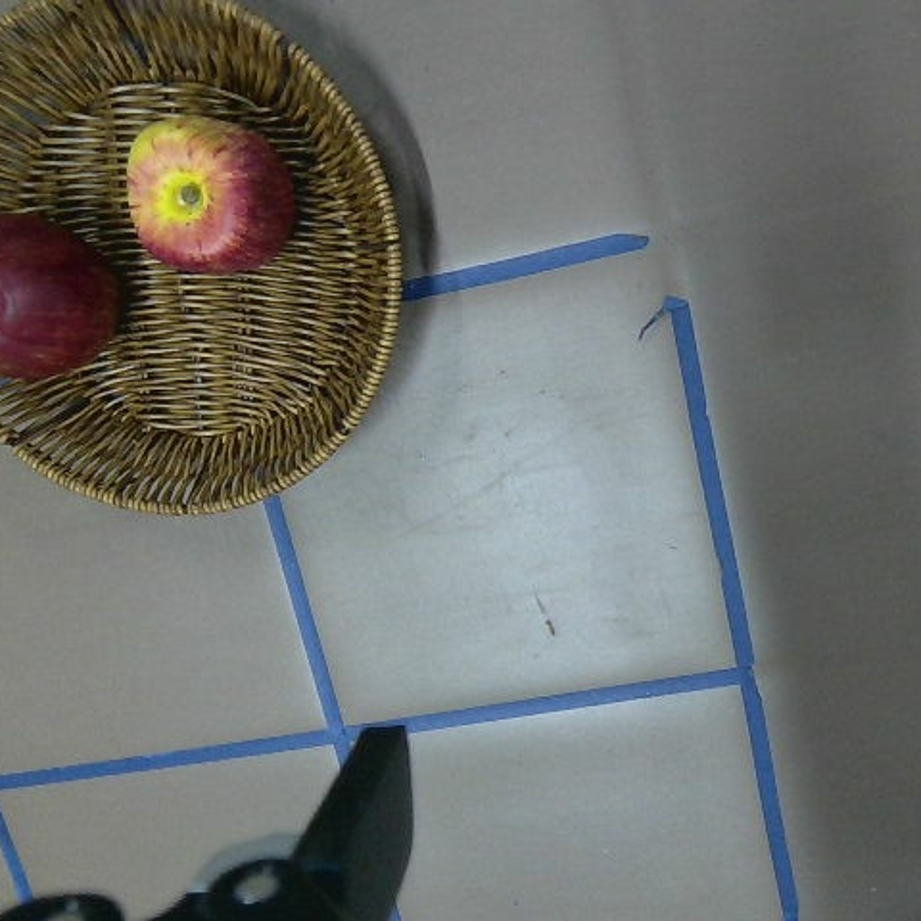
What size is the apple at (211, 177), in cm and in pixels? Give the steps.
True size ≈ 6.5 cm
Edge pixels: (211, 119), (211, 271)
Size in the image = 271 - 119 = 152 px
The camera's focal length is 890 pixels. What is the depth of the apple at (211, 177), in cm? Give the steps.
Depth = focal length × true size / size in the image = 890 × 6.5 / 152 = 38.1 cm
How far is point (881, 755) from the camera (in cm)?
48.4
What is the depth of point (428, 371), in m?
0.463
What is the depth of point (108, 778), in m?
0.534
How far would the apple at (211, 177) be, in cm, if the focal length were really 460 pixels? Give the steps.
Depth = focal length × true size / size in the image = 460 × 6.5 / 152 = 19.7 cm
